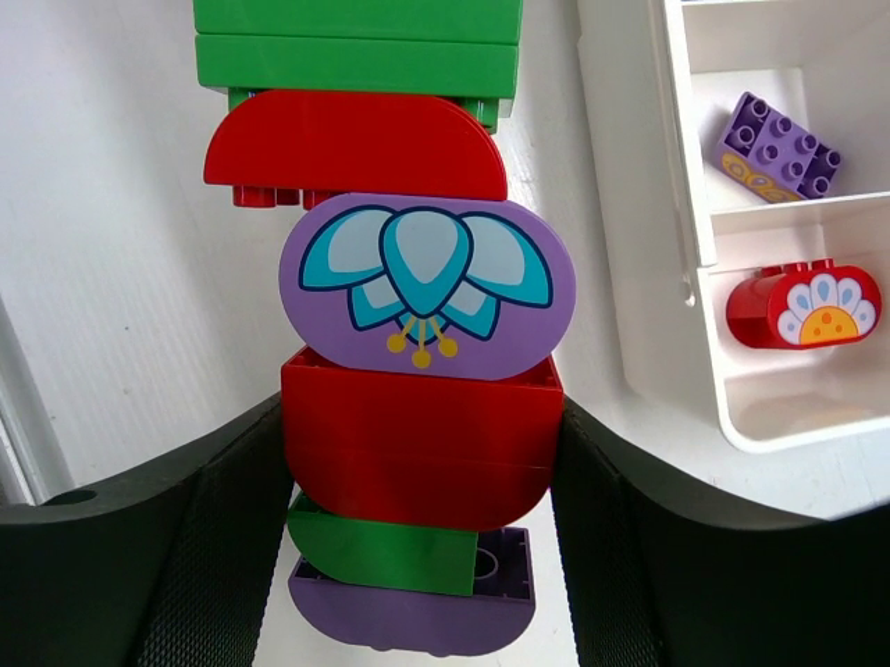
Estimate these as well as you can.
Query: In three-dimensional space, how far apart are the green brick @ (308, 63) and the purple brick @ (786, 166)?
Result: About 25.8 cm
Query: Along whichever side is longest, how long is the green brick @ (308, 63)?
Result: About 6.3 cm
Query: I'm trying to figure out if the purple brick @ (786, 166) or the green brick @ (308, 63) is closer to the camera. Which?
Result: The green brick
